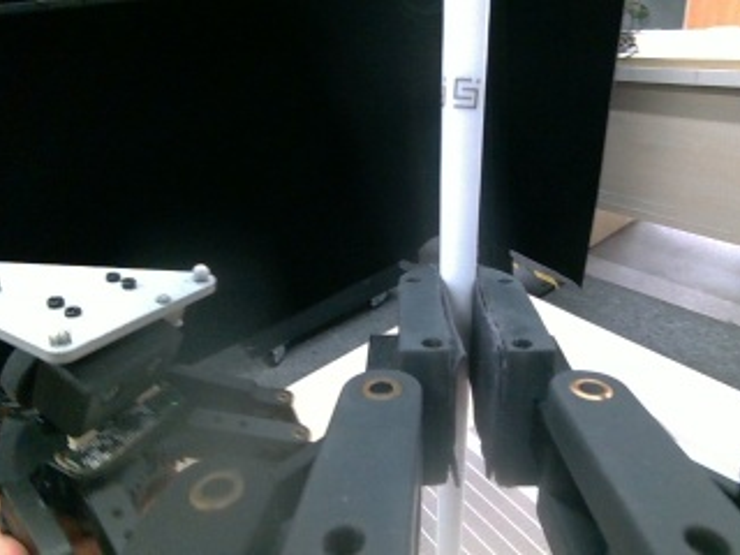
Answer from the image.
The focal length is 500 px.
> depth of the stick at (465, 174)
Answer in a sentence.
The stick at (465, 174) appears at a camera distance of 3.6in.
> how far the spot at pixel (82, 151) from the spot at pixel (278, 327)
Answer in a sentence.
distance from the spot at pixel (82, 151) to the spot at pixel (278, 327) is roughly 27.7in
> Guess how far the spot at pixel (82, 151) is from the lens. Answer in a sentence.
The spot at pixel (82, 151) sits 42.1in from the camera.
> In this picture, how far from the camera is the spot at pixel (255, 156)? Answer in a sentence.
The distance from the camera to the spot at pixel (255, 156) is 50.8in.
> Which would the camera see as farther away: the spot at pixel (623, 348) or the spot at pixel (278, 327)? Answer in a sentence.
For the spot at pixel (623, 348) versus the spot at pixel (278, 327), the deeper object is the spot at pixel (278, 327).
